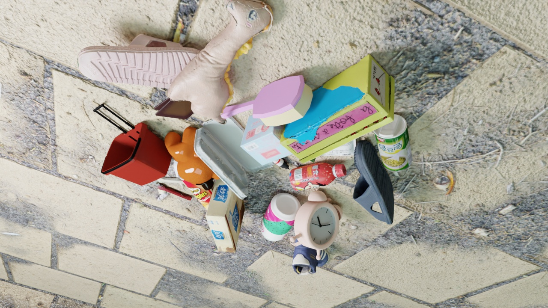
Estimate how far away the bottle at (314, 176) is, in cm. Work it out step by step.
Opposite edges: (289, 180), (345, 168)
Physical span across the line of sight ≈ 14.4 cm
Span in pixels = √((345 - 289)² + (180 - 168)²) = 57 px
Focal length ≈ 390 px
Distance = focal length · physical span / span in pixels = 390 · 14.4 / 57 = 98.5 cm
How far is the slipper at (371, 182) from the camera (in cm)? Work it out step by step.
Opposite edges: (359, 141), (391, 223)
Physical span across the line of sight ≈ 21.5 cm
Span in pixels = √((391 - 359)² + (223 - 141)²) = 88 px
Distance = focal length · physical span / span in pixels = 390 · 21.5 / 88 = 95.3 cm
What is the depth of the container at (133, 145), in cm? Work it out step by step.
Opposite edges: (104, 103), (104, 174)
Physical span across the line of sight ≈ 17.5 cm
Span in pixels = 174 - 103 = 71 px
Distance = focal length · physical span / span in pixels = 390 · 17.5 / 71 = 96.1 cm
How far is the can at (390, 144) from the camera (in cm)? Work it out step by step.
Opposite edges: (394, 114), (406, 168)
Physical span across the line of sight ≈ 11.9 cm
Span in pixels = √((406 - 394)² + (168 - 114)²) = 55 px
Distance = focal length · physical span / span in pixels = 390 · 11.9 / 55 = 84.4 cm
